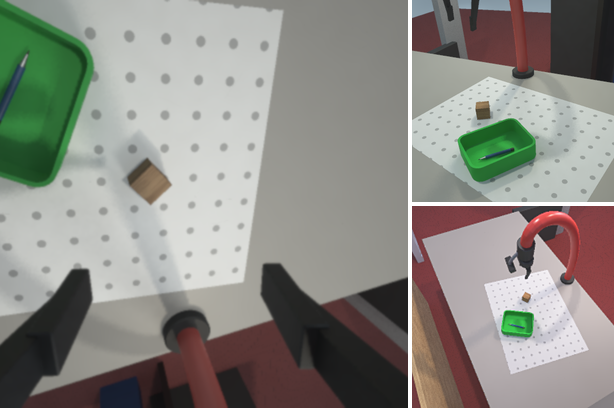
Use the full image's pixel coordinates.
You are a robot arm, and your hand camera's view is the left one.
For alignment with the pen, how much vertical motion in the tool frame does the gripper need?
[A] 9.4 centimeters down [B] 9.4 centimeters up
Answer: [B]
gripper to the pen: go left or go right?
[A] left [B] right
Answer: [A]
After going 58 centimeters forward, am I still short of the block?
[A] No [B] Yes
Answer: [A]
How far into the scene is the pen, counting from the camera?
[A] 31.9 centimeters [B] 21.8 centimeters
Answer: [A]
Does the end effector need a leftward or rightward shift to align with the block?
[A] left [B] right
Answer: [A]
